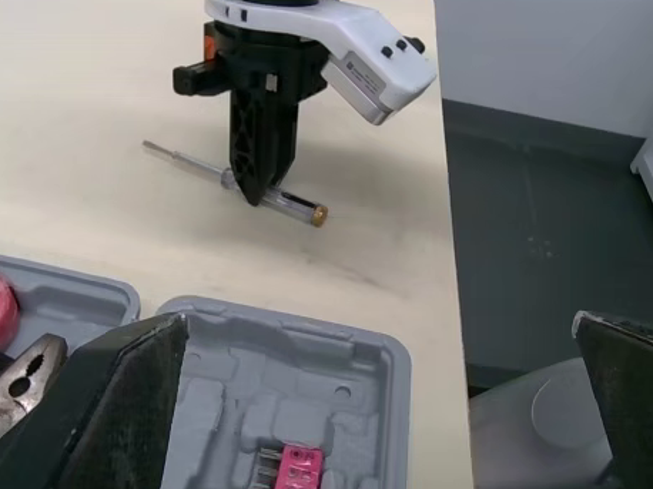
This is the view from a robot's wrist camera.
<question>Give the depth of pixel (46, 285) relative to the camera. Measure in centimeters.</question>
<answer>Its depth is about 26.6 cm.</answer>
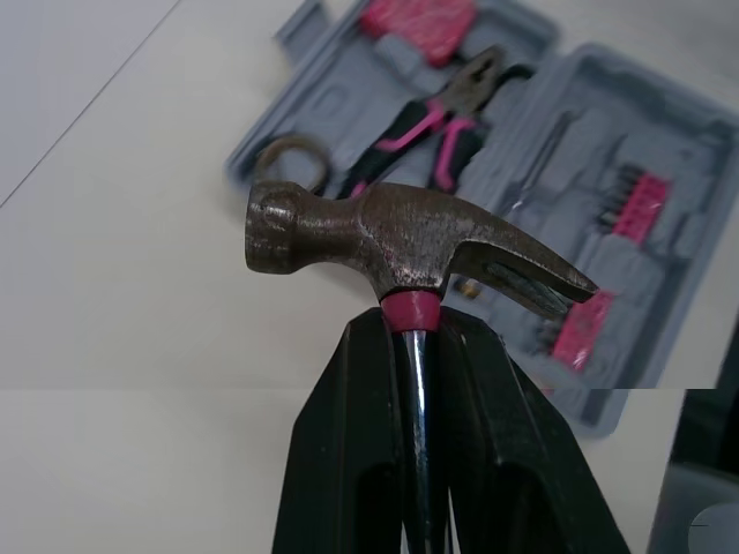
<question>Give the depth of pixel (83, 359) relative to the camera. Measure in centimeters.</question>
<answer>Its depth is about 24.0 cm.</answer>
